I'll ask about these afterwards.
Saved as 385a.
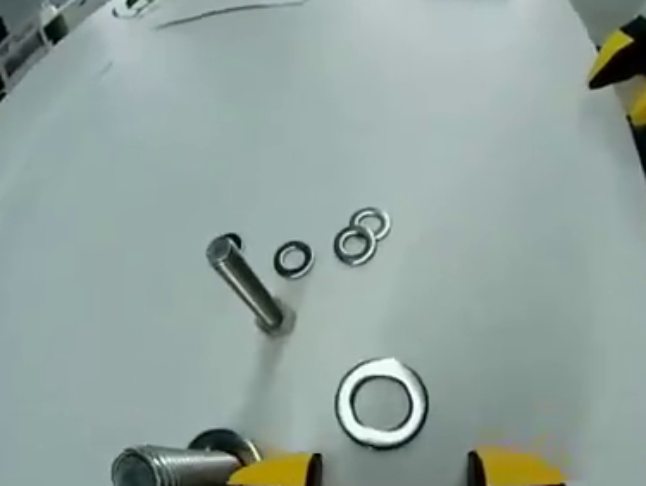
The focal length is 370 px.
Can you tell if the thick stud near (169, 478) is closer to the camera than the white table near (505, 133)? yes
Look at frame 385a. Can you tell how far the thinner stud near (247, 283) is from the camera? approximately 4.7 inches
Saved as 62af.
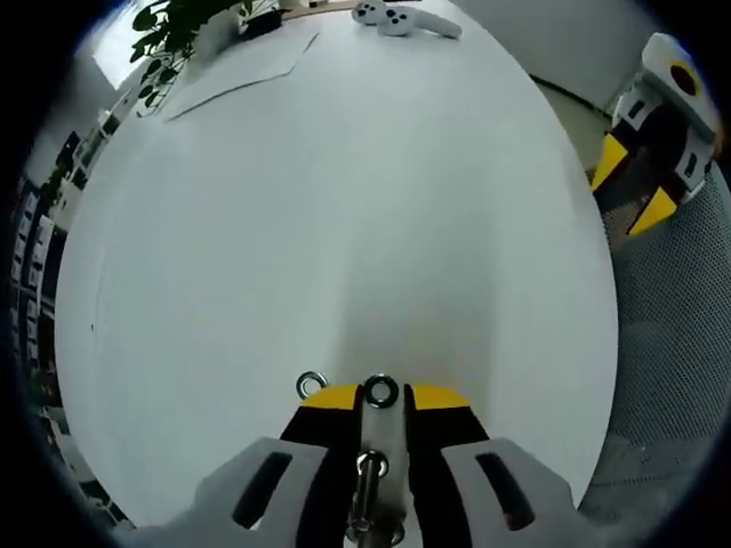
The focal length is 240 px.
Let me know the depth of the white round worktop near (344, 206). approximately 5.9 inches
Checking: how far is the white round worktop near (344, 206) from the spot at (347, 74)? approximately 7.2 inches
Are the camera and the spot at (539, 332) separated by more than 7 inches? no
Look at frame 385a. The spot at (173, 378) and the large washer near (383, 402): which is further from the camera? the spot at (173, 378)
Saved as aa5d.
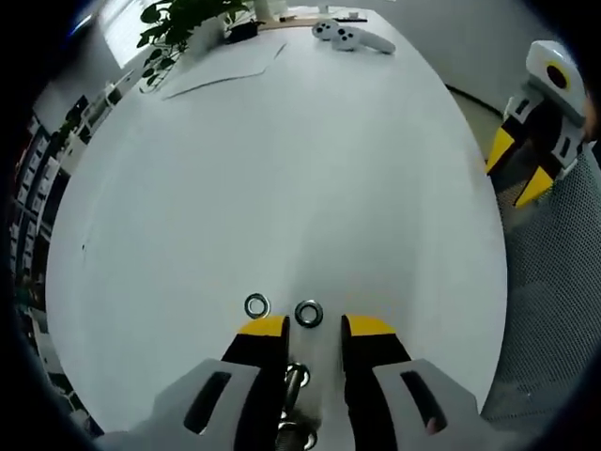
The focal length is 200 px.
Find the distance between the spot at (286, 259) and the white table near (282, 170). approximately 3.2 inches
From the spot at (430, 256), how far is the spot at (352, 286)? approximately 2.7 inches
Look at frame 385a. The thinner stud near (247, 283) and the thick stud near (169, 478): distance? approximately 2.6 inches
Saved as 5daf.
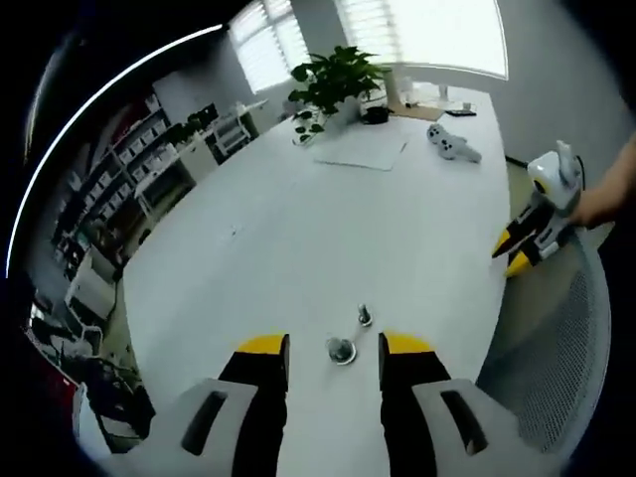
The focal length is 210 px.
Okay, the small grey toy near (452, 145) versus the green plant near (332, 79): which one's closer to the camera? the small grey toy
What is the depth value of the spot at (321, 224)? approximately 17.6 inches
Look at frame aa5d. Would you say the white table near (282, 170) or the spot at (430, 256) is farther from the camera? the white table near (282, 170)
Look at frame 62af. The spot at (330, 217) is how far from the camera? approximately 5.9 inches
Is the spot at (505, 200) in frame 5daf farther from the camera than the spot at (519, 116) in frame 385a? yes
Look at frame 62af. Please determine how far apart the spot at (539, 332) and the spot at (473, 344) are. approximately 1.9 inches
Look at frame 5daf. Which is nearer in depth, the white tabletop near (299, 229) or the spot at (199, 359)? the spot at (199, 359)
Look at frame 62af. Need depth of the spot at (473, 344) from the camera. approximately 5.0 inches
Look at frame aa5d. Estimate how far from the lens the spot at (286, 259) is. approximately 5.7 inches
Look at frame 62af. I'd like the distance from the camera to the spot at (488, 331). approximately 5.1 inches
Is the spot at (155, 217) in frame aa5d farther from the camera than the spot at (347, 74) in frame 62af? no
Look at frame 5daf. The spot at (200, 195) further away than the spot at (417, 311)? yes
